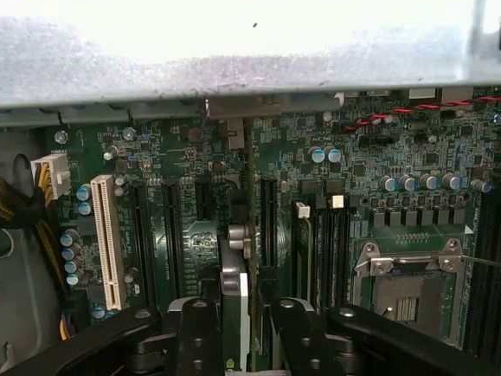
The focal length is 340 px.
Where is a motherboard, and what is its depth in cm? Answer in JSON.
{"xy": [342, 204], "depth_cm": 19.9}
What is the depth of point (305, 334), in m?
0.085
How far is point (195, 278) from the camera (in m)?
0.228
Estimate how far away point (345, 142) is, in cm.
21.1
